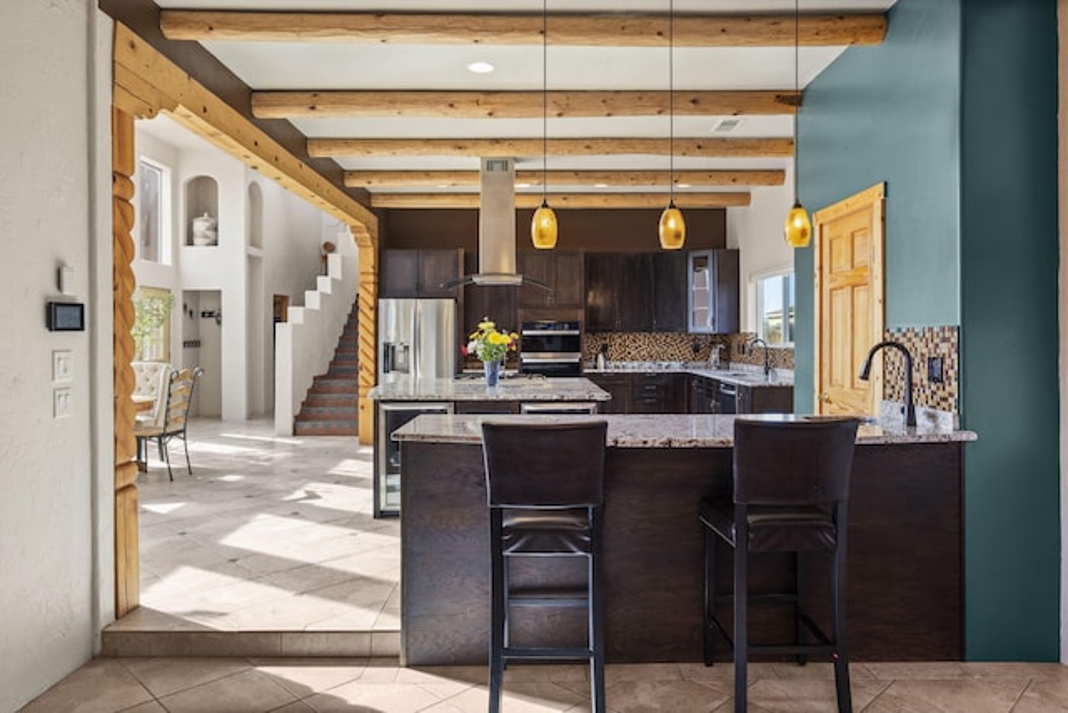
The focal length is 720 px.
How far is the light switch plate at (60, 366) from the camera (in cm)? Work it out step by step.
Endpoints: (62, 350), (62, 382)
Physical size: about 12.8 cm
Size in the image = 382 - 350 = 32 px
Depth = focal length * physical size / size in the image = 720 * 12.8 / 32 = 288.0 cm
